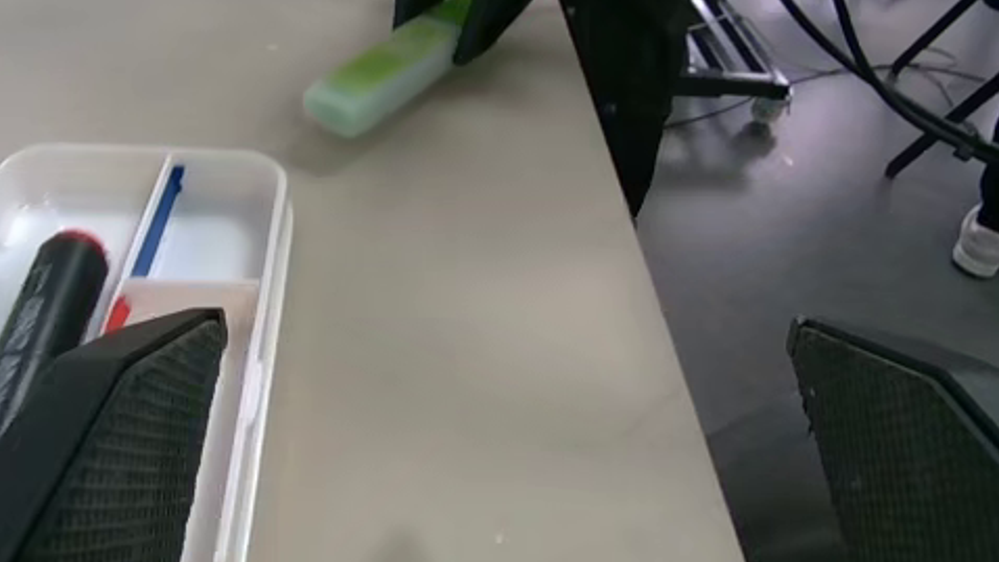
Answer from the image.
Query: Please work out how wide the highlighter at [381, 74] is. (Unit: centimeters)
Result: Around 2.6 cm
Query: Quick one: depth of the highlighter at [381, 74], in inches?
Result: Around 12.7 in
